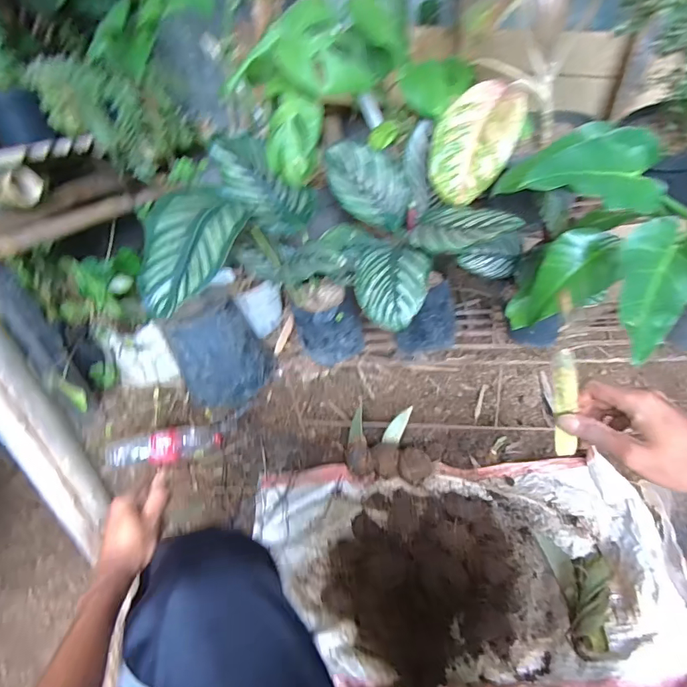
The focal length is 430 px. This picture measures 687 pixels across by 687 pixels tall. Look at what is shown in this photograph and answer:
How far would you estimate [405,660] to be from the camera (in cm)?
71.5

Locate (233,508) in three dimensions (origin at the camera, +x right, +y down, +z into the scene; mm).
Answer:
(-280, 419, 1078)

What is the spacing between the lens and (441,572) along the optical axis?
0.780m

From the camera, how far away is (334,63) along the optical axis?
0.630 meters

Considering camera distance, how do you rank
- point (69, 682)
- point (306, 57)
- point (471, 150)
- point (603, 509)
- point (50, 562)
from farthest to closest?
point (50, 562) → point (603, 509) → point (471, 150) → point (306, 57) → point (69, 682)

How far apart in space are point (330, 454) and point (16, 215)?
107.1cm

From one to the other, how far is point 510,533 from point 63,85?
1.536m

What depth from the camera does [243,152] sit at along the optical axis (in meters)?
0.790

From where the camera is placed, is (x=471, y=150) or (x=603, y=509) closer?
(x=471, y=150)

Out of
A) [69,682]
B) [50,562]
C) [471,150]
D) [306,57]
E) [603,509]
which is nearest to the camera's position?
[69,682]

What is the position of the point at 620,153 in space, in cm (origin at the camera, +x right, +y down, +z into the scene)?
(38.4, -26.3, 60.0)

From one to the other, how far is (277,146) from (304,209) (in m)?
0.160

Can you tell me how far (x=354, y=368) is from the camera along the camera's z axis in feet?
4.627

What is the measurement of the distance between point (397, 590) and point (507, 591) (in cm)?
19.5

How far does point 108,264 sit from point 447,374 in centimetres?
125.1

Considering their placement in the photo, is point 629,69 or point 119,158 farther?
point 119,158

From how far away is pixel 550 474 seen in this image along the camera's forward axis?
98.8 centimetres

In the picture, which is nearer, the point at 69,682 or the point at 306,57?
the point at 69,682

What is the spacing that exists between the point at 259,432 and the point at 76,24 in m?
1.259

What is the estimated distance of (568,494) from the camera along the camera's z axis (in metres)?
0.948

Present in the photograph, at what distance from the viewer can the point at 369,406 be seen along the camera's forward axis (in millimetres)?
1319

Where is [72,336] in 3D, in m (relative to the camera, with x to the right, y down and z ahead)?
(-1.070, -0.029, 1.679)

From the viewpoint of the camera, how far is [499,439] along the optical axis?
1089 mm
